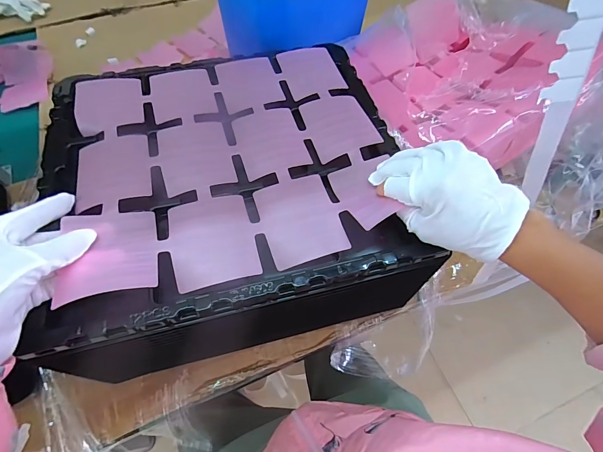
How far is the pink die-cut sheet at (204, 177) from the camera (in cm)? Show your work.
Endpoints: (77, 202), (386, 157)
True size ≈ 32.5 cm
Apparent size = √((386 − 77)² + (202 − 157)²) = 312 px
Focal length ≈ 330 px
Depth = focal length × true size / apparent size = 330 × 32.5 / 312 = 34.4 cm
